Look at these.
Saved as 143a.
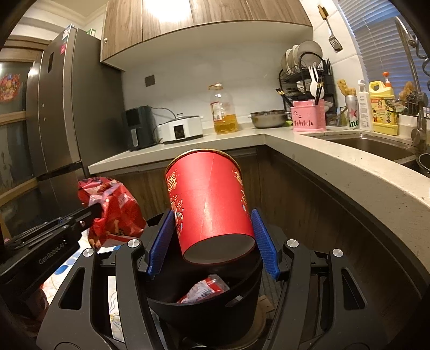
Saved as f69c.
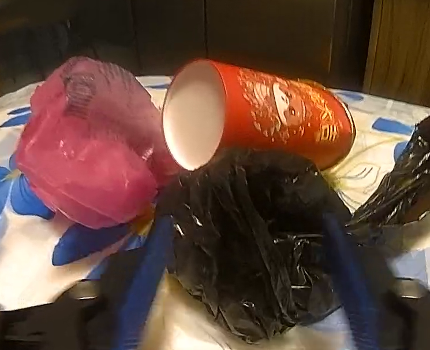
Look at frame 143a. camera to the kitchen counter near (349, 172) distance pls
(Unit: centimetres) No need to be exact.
17
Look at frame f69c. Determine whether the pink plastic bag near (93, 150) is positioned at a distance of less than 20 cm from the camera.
Yes.
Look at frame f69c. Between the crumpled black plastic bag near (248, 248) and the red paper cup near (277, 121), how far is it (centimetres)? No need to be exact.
6
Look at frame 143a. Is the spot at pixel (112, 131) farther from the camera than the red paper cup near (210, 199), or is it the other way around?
spot at pixel (112, 131)
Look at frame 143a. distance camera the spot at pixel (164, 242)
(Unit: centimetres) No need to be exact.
9
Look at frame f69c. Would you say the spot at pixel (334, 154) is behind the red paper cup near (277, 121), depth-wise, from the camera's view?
Yes.
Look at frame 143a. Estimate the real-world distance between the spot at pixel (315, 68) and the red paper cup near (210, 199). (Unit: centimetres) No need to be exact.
99
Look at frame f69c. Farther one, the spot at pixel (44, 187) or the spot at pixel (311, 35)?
spot at pixel (311, 35)
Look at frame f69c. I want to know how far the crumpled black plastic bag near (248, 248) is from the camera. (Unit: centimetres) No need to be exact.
12
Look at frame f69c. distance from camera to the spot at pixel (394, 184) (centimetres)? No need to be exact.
16
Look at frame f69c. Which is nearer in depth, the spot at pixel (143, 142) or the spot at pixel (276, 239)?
spot at pixel (276, 239)
